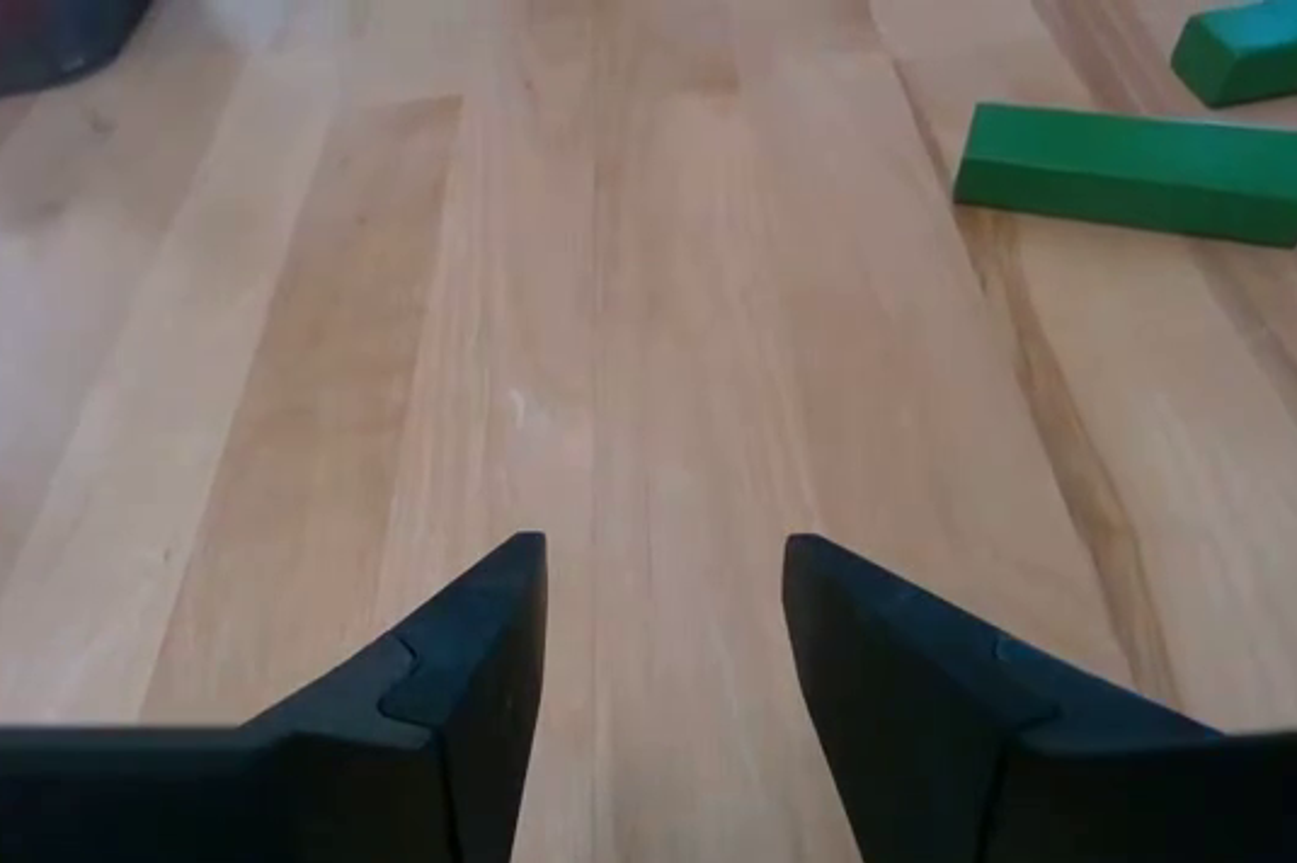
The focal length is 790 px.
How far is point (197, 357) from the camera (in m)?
0.217
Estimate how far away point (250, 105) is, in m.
0.293
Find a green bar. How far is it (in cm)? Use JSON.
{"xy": [1179, 178], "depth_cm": 17.8}
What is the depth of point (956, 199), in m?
0.203
